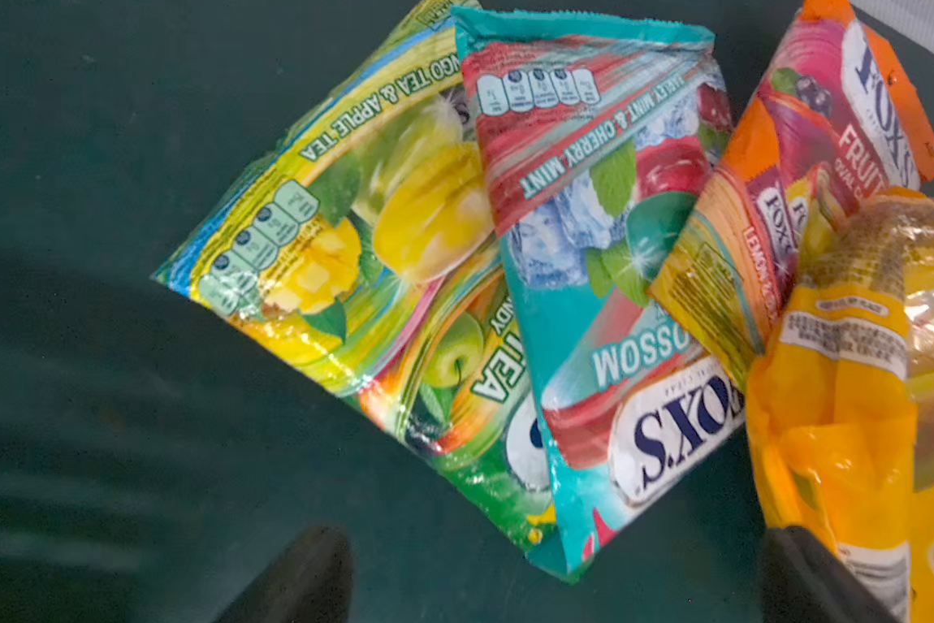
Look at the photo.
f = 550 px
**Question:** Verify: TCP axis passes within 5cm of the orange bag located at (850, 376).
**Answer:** no

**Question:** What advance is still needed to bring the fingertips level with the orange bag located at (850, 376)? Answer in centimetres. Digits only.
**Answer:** 7.4

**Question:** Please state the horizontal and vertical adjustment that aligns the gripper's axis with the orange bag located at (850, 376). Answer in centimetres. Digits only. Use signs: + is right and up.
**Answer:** (9.4, -2.1)

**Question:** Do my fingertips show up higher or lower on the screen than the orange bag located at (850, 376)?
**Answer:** lower

